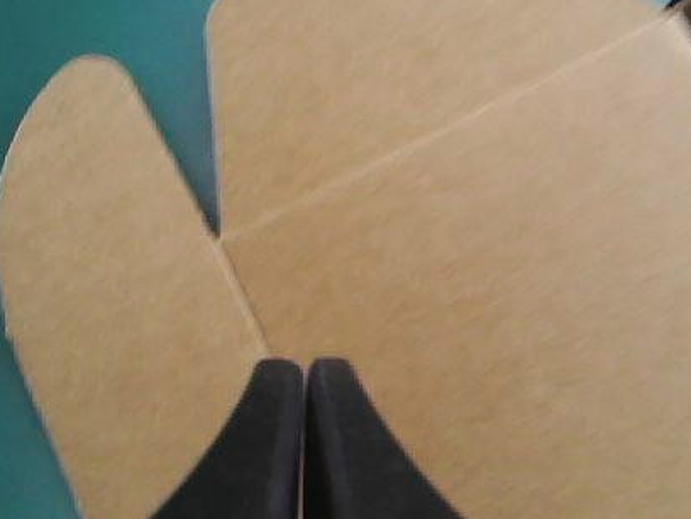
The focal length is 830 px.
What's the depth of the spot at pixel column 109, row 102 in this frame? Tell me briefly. Roughly 356 mm.
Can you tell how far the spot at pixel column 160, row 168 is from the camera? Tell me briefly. Roughly 352 mm from the viewpoint.
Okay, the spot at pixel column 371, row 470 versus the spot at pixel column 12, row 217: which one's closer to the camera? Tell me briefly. The spot at pixel column 371, row 470, it seems.
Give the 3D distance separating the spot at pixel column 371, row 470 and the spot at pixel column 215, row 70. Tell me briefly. Straight line: 297 mm.
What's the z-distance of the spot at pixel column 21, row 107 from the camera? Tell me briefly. About 365 mm from the camera.
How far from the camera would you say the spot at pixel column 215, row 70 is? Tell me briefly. 361 mm, roughly.
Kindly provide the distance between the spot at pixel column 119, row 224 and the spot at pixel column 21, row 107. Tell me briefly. Just about 74 mm.
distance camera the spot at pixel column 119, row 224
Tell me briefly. Looks like 349 mm.
